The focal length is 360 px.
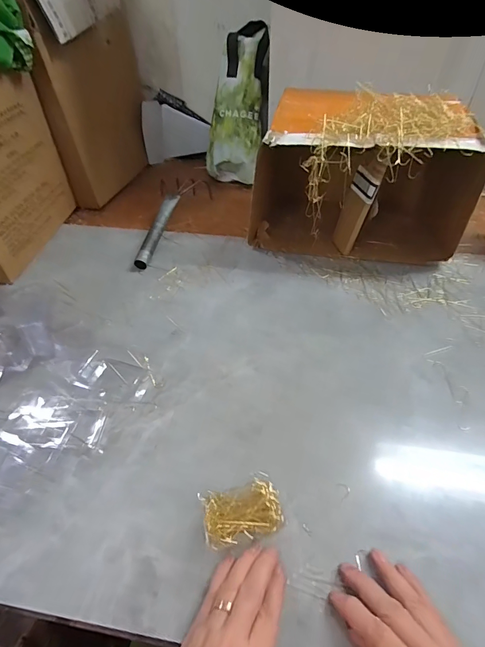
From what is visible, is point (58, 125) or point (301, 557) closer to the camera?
point (301, 557)

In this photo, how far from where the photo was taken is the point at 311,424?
0.433m

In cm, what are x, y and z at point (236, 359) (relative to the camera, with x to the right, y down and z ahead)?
(-0.8, 5.1, 50.2)

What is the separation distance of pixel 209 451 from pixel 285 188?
0.575 meters

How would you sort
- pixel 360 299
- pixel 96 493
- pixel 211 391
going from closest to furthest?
pixel 96 493 < pixel 211 391 < pixel 360 299

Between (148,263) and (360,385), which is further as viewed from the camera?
(148,263)

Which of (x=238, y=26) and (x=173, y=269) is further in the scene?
(x=238, y=26)

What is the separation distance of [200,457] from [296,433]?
0.374 feet

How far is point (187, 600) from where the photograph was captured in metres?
0.311

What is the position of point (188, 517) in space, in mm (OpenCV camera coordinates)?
(-54, 192, 356)

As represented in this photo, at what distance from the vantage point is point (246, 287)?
611 mm

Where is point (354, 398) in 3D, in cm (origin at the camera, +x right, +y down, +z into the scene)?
(14.2, 9.6, 45.5)

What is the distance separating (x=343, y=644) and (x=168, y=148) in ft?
3.498

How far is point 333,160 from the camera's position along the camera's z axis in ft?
1.740

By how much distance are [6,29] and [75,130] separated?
0.190m

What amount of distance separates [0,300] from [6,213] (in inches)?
6.36

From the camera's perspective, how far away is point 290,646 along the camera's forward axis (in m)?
0.290

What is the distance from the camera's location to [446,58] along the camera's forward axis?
0.717 metres

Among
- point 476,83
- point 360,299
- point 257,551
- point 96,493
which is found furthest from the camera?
point 476,83

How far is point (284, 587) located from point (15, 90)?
0.810 metres

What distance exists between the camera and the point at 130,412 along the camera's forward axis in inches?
17.50

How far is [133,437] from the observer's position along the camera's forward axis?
1.380 feet

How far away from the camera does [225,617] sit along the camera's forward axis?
0.279 m
